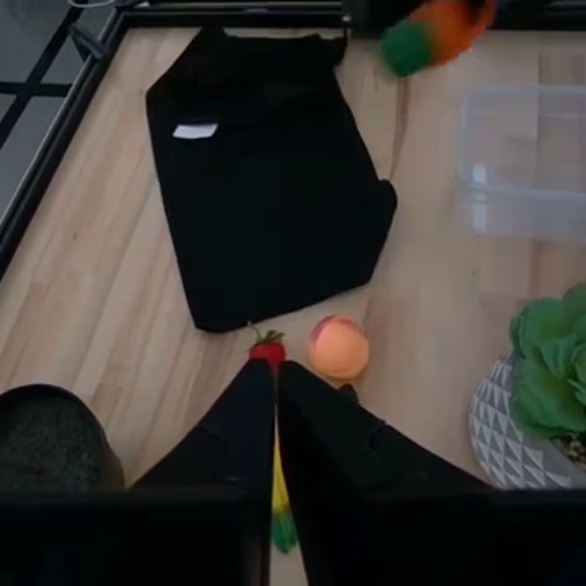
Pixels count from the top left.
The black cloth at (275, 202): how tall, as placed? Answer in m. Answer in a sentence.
It's 0.034 m tall.

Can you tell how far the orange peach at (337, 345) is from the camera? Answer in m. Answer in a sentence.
It's roughly 0.425 m from the lens.

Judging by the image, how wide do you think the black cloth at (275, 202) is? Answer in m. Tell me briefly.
About 0.222 m across.

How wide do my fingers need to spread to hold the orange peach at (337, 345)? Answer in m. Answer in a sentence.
It's about 0.049 m across.

